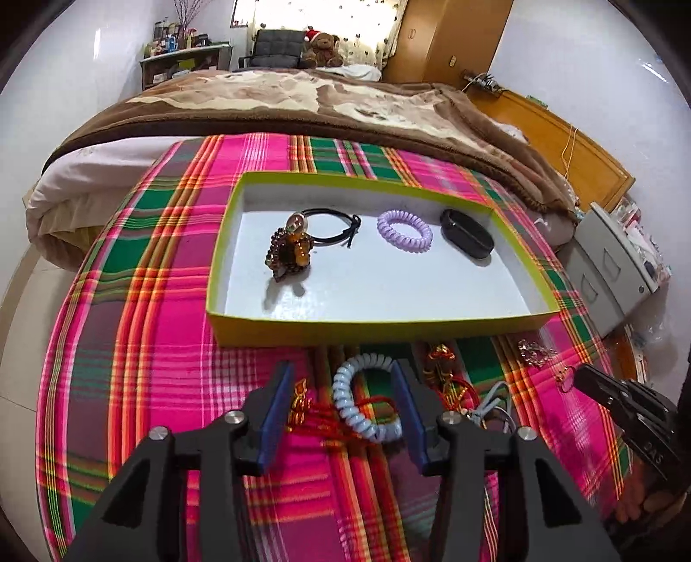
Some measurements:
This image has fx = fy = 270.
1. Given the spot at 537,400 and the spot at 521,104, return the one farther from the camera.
The spot at 521,104.
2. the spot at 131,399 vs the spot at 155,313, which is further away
The spot at 155,313.
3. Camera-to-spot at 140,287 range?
5.9 inches.
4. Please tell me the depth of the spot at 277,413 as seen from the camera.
3.3 inches.
